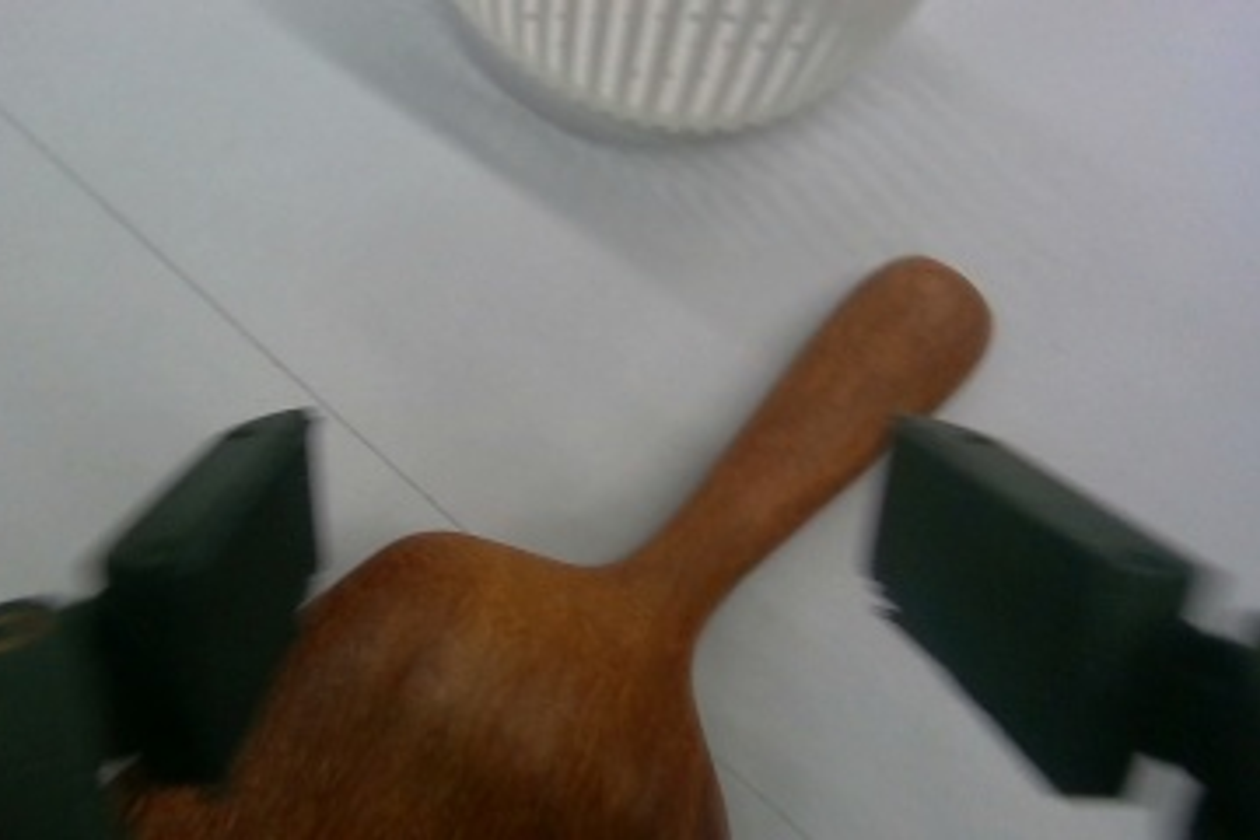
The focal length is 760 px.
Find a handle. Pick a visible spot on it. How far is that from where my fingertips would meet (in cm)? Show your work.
Where the fingertips would meet: pixel (584, 463), depth ≈ 11.2 cm
Handle: pixel (894, 351), depth ≈ 15.2 cm
Ahead = object depth − fingertip depth = 15.2 − 11.2 = 4.0 cm
Right of the fingertips ≈ 6.5 cm
Down from the fingertips ≈ -2.0 cm
Straight-line distance = √(ahead² + right² + down²) = √(4.0² + 6.5² + (-2.0)²) = 7.9 cm
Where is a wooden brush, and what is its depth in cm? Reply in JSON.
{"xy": [481, 712], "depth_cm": 11.9}
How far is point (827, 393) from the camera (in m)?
0.15
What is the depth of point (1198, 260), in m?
0.17
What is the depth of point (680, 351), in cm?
17.4
